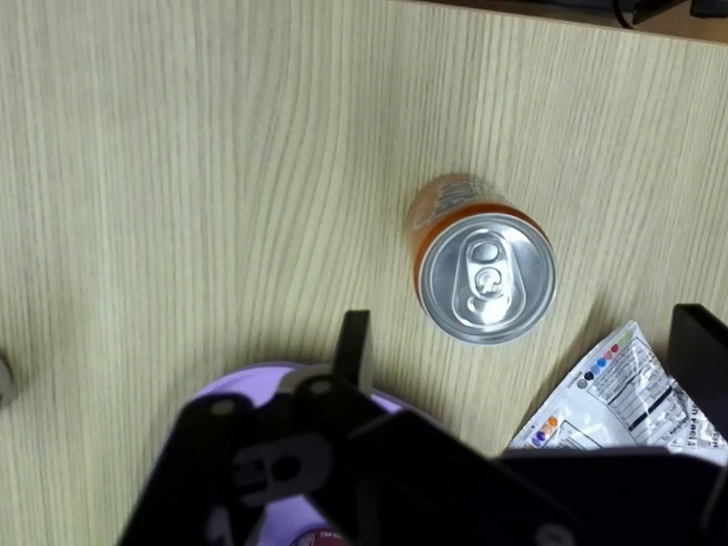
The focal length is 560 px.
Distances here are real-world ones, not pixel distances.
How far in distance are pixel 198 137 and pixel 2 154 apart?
10.2 cm

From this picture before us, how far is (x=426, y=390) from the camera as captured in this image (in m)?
0.34

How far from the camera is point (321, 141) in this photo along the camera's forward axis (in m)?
0.30

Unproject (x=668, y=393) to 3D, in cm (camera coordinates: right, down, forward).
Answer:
(17.3, 6.9, 30.1)

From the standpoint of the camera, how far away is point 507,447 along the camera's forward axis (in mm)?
347

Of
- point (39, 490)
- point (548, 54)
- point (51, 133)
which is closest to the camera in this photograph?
point (548, 54)

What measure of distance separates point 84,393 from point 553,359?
28.2 cm

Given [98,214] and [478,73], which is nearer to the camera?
[478,73]

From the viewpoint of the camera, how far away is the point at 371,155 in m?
0.30

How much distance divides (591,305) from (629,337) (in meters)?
0.03

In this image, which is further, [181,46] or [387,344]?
[387,344]

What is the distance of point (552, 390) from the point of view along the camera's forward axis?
13.14 inches

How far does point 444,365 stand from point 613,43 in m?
0.20

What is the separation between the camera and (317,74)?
0.29 metres

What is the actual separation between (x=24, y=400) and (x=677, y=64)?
1.362ft

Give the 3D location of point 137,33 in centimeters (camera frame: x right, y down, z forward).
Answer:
(-11.2, -11.9, 28.9)

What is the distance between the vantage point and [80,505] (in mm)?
372

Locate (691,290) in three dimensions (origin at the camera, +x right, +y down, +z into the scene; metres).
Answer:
(0.192, 0.010, 0.310)

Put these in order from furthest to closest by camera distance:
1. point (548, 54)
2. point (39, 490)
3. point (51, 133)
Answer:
point (39, 490) > point (51, 133) > point (548, 54)

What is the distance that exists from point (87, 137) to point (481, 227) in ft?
0.72

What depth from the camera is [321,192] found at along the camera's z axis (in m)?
0.31

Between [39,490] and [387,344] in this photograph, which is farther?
[39,490]

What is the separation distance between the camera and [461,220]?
20.0 cm
